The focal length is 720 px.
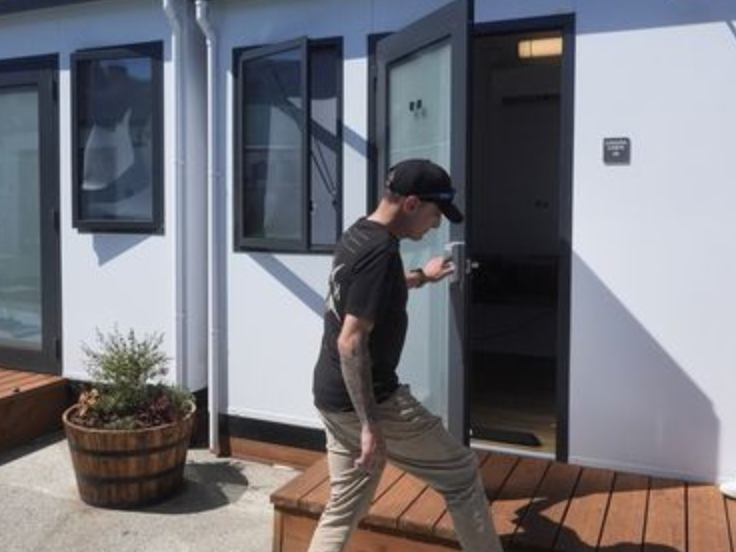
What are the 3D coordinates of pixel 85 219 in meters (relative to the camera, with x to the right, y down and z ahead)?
(-1.96, -0.40, 4.80)

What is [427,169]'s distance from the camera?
7.65 feet

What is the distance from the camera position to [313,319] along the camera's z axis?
4221mm

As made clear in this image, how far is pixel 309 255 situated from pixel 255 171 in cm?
67

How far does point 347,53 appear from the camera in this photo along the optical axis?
13.1 feet

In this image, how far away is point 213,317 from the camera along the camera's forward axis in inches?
176

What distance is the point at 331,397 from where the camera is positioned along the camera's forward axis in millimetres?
2422

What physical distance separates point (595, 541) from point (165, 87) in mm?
3488

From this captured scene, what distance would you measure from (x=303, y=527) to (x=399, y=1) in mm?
2702

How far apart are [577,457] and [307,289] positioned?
170cm

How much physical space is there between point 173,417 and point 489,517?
79.2 inches

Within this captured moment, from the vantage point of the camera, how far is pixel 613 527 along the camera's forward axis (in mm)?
2869

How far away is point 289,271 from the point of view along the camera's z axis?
14.0 feet

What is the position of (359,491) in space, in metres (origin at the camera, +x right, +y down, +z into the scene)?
(-0.04, 0.71, 2.44)

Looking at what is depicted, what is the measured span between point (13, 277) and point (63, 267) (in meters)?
0.54

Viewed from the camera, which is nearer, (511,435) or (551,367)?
(511,435)

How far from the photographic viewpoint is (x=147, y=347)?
4171mm

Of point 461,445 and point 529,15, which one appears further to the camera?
point 529,15

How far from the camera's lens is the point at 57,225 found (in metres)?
4.90

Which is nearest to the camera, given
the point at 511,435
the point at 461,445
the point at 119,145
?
the point at 461,445

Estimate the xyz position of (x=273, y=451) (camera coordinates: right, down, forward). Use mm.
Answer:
(-591, 1049, 4389)

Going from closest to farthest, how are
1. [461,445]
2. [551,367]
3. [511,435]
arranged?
[461,445] → [511,435] → [551,367]

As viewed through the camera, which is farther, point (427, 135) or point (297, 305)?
point (297, 305)
